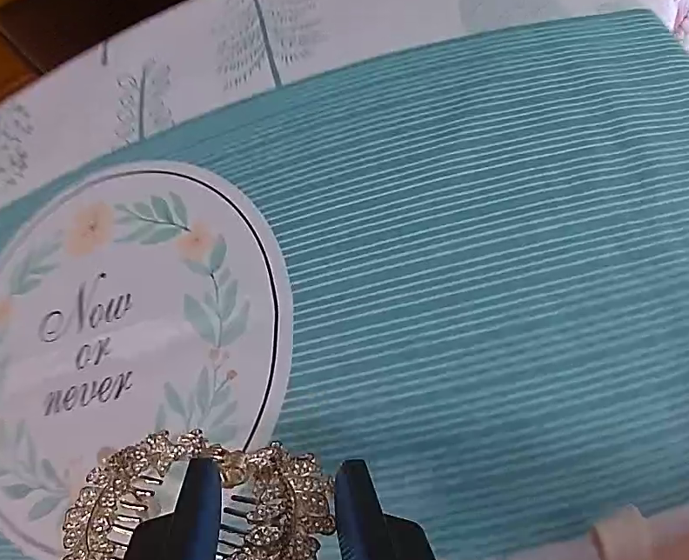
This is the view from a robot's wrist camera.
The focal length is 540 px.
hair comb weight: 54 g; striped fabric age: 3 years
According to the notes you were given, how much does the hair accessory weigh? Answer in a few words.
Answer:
It weighs 54 g.
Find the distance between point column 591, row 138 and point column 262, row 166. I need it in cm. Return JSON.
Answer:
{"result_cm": 15.1}
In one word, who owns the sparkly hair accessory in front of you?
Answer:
Unknown
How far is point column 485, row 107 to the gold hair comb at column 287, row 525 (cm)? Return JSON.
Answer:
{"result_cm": 19.5}
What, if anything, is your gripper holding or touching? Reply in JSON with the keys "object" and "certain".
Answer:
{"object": "jeweled hair comb", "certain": false}
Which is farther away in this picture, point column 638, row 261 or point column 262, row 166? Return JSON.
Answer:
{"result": "point column 262, row 166"}
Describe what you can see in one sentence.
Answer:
Two dark gripper fingers are at a sparkly, gold-toned jeweled hair comb, over a teal and white striped surface with a floral wreath emblem reading "Now or never".
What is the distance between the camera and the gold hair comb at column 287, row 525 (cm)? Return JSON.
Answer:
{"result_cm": 12.5}
